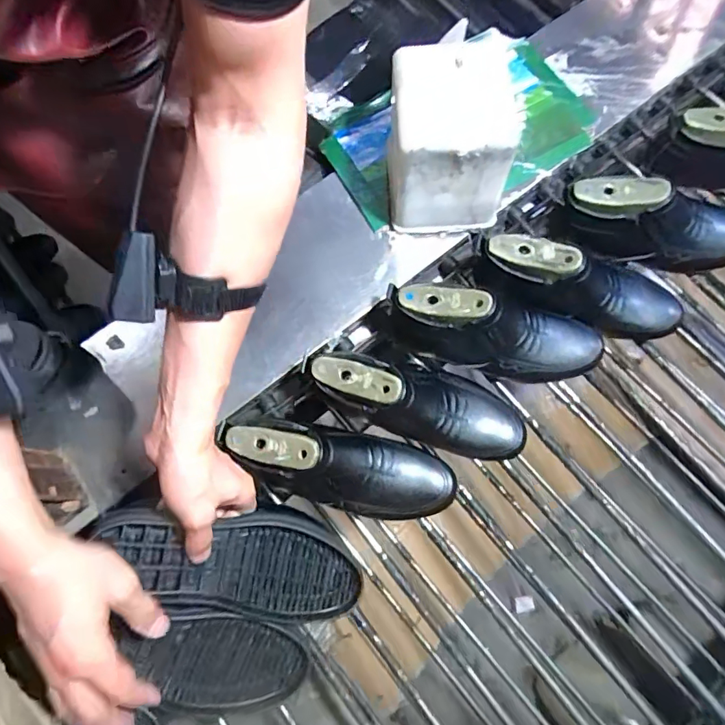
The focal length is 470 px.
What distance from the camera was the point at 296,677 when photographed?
0.527m

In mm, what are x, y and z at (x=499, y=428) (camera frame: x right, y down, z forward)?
(171, 83, 591)

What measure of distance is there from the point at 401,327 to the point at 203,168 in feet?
1.257

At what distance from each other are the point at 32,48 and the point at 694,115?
783mm

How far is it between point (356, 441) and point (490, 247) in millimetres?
299

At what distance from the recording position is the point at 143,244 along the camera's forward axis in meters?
0.361

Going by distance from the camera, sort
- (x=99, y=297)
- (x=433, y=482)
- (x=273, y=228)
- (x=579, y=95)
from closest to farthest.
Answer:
1. (x=273, y=228)
2. (x=433, y=482)
3. (x=579, y=95)
4. (x=99, y=297)

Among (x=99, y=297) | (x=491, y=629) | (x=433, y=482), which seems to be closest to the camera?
(x=433, y=482)

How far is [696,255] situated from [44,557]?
0.800m

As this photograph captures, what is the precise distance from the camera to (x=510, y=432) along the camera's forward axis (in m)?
0.592

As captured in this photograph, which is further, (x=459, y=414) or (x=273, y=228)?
(x=459, y=414)

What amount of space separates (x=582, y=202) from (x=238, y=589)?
623 millimetres

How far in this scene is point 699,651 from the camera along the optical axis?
0.799 m

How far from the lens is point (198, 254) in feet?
1.186

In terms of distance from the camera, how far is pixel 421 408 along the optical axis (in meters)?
0.563

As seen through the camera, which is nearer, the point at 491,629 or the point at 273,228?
the point at 273,228

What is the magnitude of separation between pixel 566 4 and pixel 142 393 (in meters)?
1.644

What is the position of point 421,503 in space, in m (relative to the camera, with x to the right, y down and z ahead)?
(0.071, 0.169, 0.567)

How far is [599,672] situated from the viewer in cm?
107.6

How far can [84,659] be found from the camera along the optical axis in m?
0.341

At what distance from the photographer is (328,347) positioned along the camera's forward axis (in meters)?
0.632

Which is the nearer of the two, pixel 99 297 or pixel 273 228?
pixel 273 228

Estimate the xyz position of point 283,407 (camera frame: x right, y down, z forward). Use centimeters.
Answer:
(-10.9, 6.2, 64.8)
